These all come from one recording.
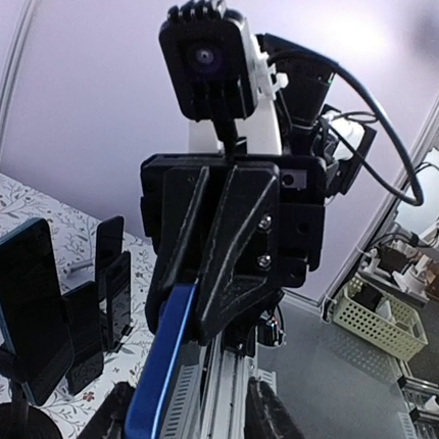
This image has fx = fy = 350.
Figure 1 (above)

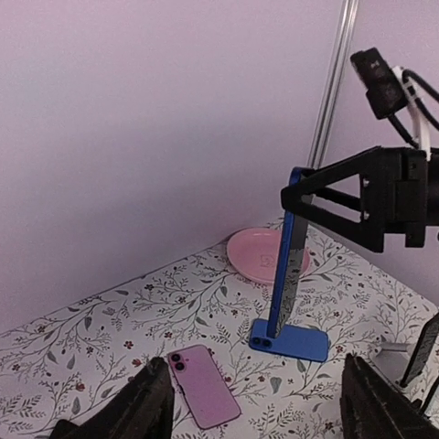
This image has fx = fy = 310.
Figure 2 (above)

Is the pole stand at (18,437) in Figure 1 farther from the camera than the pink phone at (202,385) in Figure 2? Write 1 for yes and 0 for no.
0
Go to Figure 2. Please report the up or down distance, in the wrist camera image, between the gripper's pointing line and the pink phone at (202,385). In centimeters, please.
down: 34.2 cm
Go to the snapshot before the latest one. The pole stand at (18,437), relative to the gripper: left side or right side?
left
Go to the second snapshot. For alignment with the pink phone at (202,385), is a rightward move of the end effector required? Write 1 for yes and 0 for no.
0
